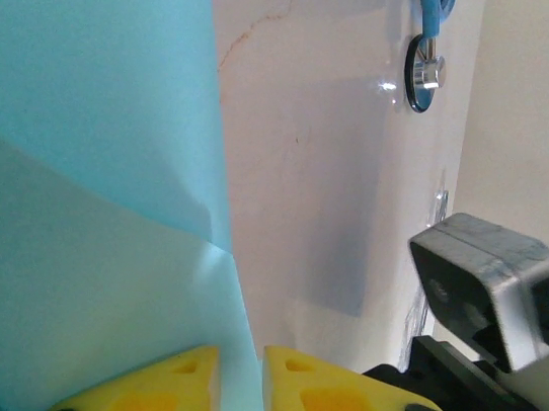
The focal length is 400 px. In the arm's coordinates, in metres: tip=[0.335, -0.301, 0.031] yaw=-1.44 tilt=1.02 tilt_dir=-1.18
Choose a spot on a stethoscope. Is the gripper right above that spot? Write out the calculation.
Stethoscope: pixel (425, 69)
Spot straight below the gripper: (196, 350)
Offset right in the image: about 0.198 m
Offset up in the image: about 0.085 m
Image right, in the arm's axes = (cos(yaw), sin(yaw)) = (cos(-1.44), sin(-1.44)) = (0.130, -0.991)
Image up, in the arm's axes = (-sin(yaw), cos(yaw)) = (0.991, 0.130)
Move = offset right * image right + offset up * image up = 0.198 * (0.130, -0.991) + 0.085 * (0.991, 0.130) = (0.110, -0.185) m
Target = tip + move = (0.335, -0.301) + (0.110, -0.185) = (0.445, -0.486) m
Distance to move = sqrt(0.110^2 + (-0.185)^2) = 0.215 m
Lined up (within 0.02 m)? 0.215 >= 0.02, so no
